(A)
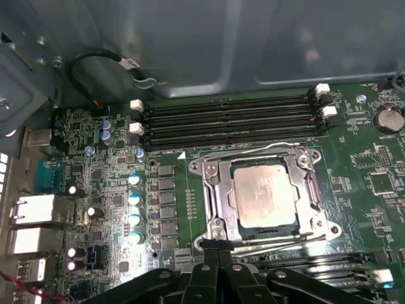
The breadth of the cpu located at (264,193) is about 4.3 cm.
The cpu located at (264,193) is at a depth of 18.0 cm.
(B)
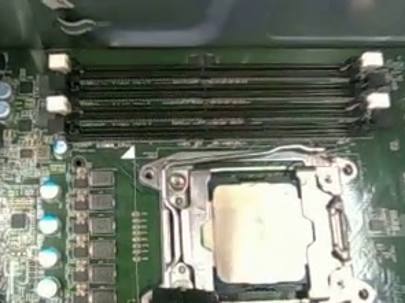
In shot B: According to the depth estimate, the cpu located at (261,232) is 24.2 cm from the camera.
